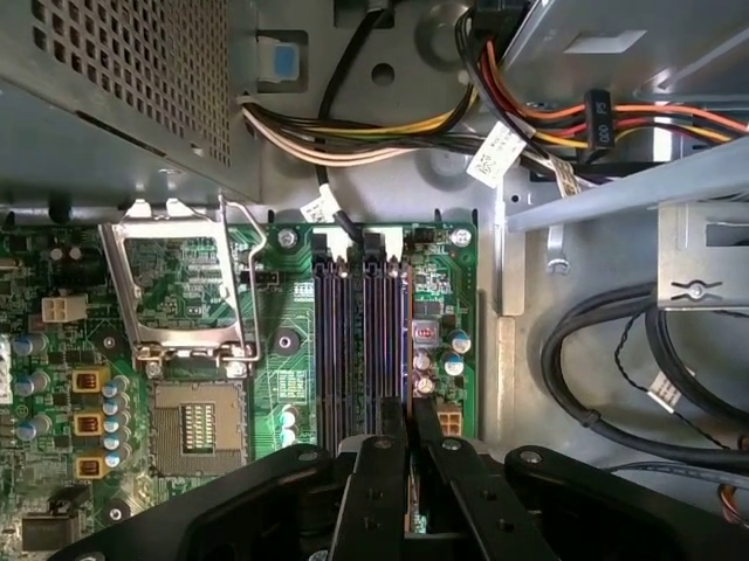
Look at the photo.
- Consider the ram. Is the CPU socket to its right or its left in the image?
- Left
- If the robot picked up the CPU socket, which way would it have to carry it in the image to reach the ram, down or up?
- Up
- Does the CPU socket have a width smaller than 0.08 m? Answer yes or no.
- Yes
